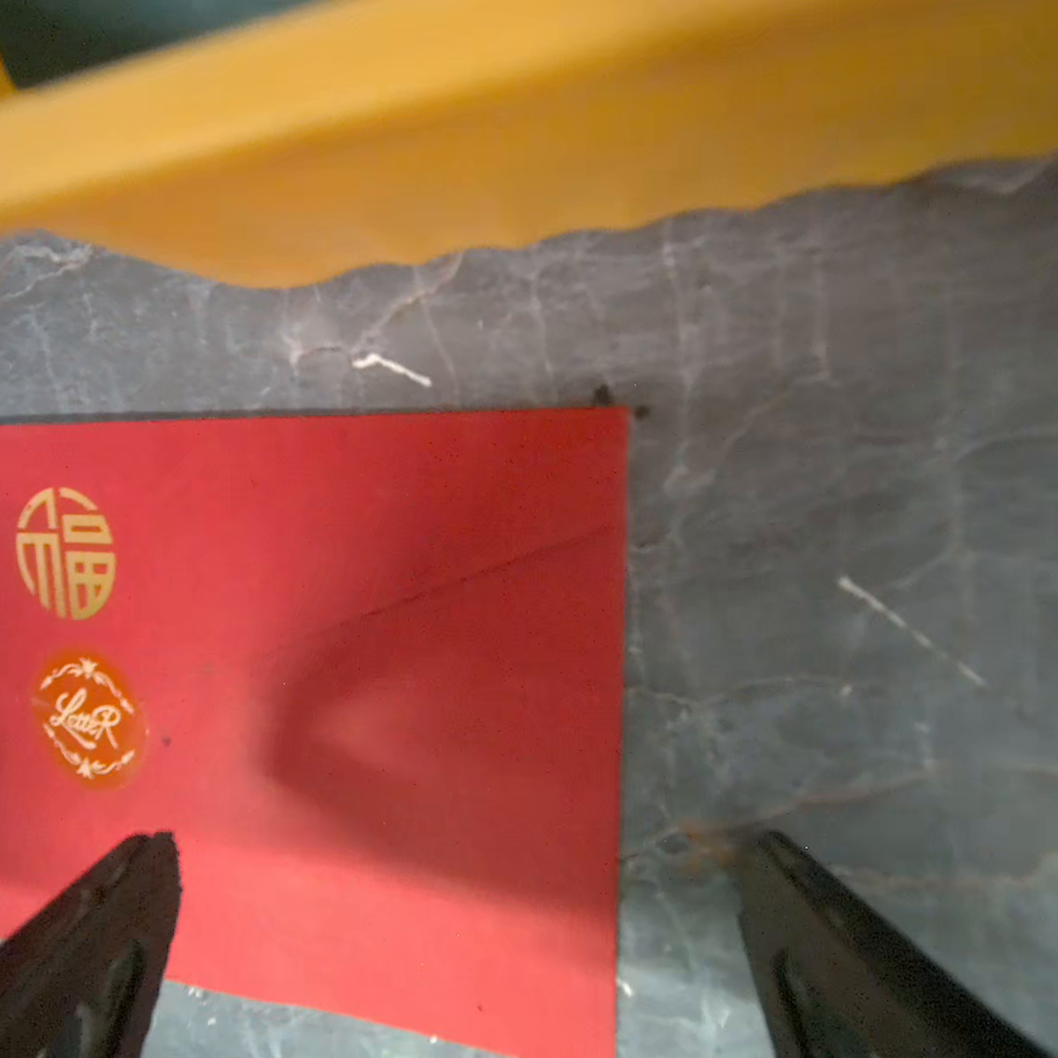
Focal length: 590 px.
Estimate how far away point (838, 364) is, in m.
0.09
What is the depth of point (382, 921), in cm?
11.4
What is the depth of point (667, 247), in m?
0.09
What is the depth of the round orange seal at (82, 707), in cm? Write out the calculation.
Real span ≈ 2.8 cm
Edge pixels: (54, 660), (125, 777)
Span in pixels = √((125 - 54)² + (777 - 660)²) = 137 px
Depth = focal length · real span / span in pixels = 590 · 2.8 / 137 = 12.1 cm
